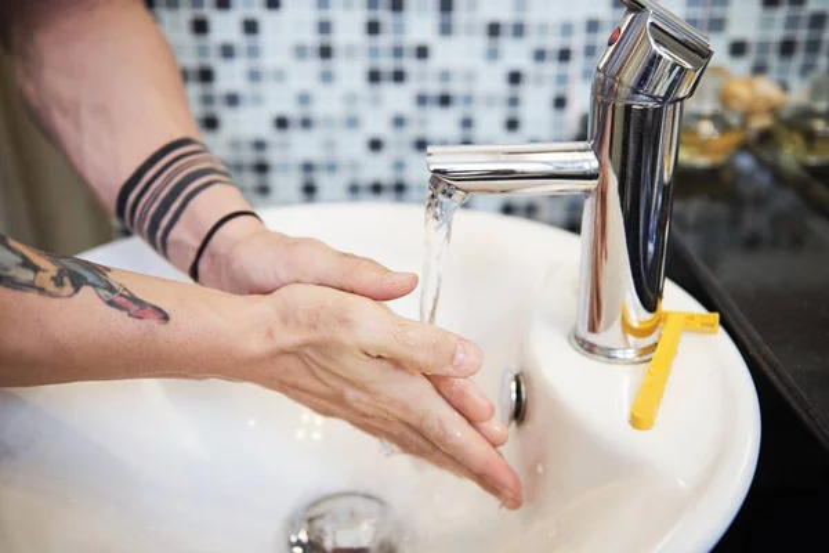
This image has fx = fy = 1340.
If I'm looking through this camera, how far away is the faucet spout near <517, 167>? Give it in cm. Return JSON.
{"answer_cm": 70}

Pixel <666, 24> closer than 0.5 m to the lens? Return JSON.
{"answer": false}

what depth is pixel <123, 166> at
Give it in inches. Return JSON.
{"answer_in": 34}

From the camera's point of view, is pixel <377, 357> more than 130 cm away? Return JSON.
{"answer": false}

